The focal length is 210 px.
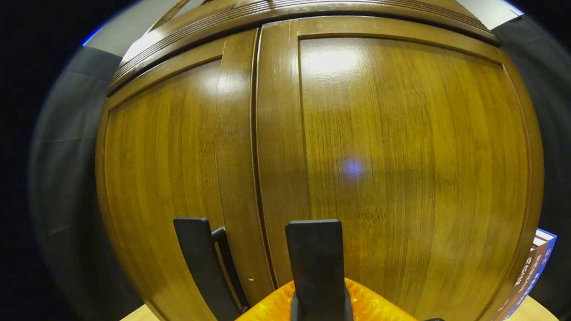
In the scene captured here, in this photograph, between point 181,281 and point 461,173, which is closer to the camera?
point 461,173

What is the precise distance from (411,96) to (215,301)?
0.23 metres

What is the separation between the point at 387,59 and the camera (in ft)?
0.41

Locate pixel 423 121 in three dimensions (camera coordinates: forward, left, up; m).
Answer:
(0.119, -0.098, 0.037)

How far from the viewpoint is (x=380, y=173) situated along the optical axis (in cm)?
12.7

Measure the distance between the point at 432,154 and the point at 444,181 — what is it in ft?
0.09

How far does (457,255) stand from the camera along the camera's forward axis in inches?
4.12

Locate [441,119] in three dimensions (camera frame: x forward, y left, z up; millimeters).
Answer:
(115, -114, 41)

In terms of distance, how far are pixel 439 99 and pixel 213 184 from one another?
19.5 centimetres

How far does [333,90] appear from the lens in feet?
0.45

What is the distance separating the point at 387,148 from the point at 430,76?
3.28 inches

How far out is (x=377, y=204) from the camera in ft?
0.42

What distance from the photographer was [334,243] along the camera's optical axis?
9.7cm

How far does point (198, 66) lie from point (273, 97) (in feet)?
0.33

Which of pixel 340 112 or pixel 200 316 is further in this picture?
pixel 200 316

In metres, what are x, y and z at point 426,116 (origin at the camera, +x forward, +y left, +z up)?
(0.119, -0.101, 0.041)

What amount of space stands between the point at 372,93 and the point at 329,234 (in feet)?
0.37

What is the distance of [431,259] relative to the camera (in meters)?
0.11

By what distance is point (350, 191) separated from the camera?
0.13 metres

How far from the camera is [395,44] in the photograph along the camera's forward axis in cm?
12.4

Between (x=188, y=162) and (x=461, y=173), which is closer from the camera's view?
(x=461, y=173)
